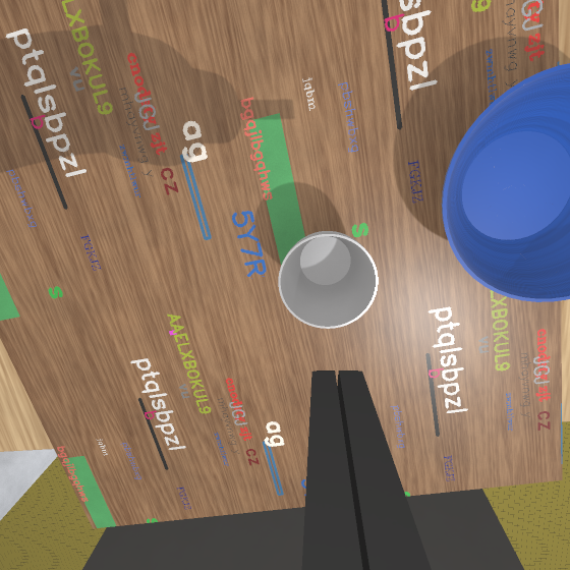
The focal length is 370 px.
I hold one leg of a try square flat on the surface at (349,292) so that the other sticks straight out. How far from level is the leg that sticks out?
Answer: 12 deg
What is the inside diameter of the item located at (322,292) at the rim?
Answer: 5.5 cm
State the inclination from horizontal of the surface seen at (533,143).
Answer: 0 deg
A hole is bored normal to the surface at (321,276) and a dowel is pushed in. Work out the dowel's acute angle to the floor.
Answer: 90 deg
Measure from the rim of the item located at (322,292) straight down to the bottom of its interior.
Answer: 5.2 cm
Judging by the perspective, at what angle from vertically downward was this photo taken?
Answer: 18 deg
